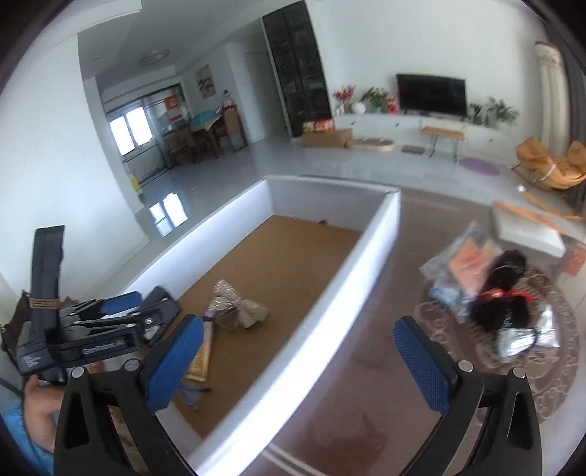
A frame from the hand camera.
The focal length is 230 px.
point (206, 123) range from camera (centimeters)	345.1
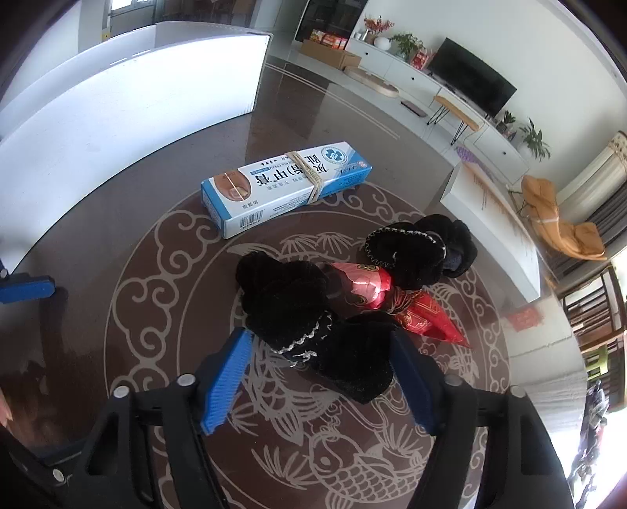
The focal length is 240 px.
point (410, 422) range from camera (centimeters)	13.8
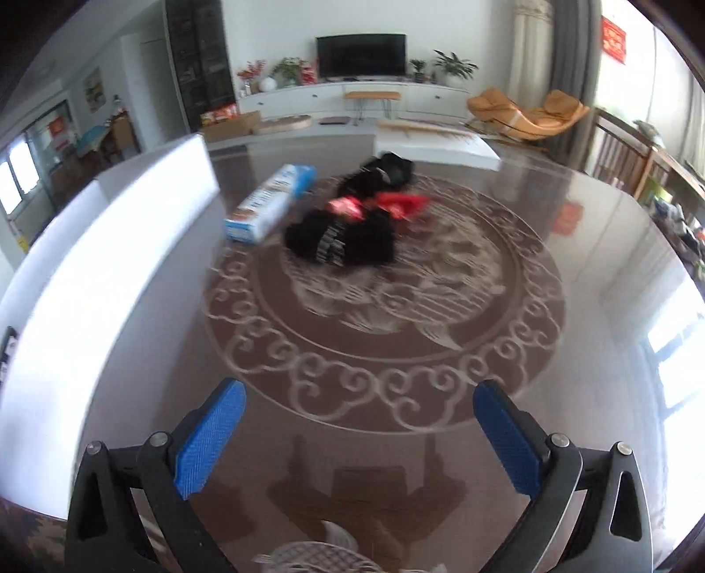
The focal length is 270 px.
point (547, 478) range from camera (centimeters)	4.7
